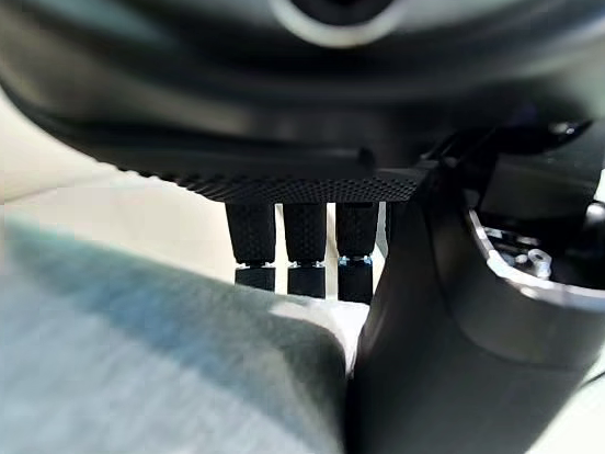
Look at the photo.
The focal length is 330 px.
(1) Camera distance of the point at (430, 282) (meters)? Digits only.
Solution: 0.059
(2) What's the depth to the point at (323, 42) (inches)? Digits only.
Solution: 1.8
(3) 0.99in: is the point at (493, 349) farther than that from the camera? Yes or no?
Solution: Yes.
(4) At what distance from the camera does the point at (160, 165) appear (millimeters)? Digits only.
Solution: 68
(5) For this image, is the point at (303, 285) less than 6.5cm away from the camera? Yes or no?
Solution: No.
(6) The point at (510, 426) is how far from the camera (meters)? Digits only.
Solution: 0.060
